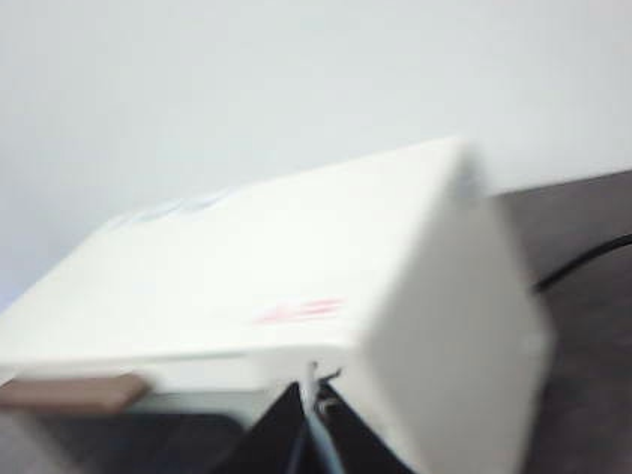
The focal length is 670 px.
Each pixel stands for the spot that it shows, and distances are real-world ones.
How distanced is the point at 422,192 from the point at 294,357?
132 mm

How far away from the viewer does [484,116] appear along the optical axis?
74.0 centimetres

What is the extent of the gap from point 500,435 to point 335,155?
19.33 inches

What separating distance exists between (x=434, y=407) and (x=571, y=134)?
1.549ft

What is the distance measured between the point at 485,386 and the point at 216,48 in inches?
21.84

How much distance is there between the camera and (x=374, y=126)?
0.790 m

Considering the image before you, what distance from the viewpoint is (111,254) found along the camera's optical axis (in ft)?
1.766

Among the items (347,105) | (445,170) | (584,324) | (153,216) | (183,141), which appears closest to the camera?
(445,170)

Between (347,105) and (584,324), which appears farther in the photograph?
(347,105)

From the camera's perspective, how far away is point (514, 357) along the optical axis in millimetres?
435

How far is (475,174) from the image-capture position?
42.2 cm

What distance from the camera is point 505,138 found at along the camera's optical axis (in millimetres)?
749

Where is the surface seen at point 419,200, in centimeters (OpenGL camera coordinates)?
(5.7, 2.0, -37.7)

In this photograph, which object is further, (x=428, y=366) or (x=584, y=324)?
(x=584, y=324)

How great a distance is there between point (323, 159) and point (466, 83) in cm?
20.0

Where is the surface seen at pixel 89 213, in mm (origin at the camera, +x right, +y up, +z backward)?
(-348, 35, -1041)

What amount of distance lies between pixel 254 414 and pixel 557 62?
497 mm

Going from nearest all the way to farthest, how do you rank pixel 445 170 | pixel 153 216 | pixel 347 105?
1. pixel 445 170
2. pixel 153 216
3. pixel 347 105

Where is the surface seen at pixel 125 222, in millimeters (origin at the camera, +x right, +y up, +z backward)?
(-168, 12, -598)

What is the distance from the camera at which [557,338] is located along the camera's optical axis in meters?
0.537

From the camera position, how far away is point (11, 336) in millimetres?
477

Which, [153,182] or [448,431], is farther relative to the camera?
[153,182]

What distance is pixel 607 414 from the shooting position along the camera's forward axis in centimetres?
45.3
